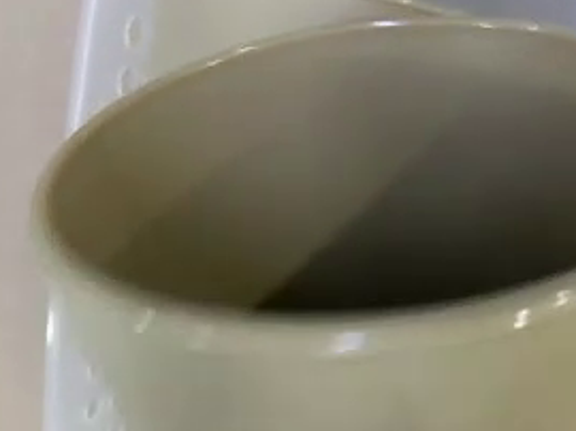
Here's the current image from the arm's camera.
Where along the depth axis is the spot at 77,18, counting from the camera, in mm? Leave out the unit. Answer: 255
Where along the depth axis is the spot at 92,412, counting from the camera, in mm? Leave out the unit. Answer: 195
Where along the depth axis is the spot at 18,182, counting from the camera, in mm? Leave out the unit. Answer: 267
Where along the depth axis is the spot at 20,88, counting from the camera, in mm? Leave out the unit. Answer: 264
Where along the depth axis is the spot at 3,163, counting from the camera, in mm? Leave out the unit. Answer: 268
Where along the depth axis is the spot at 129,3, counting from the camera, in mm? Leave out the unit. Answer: 173
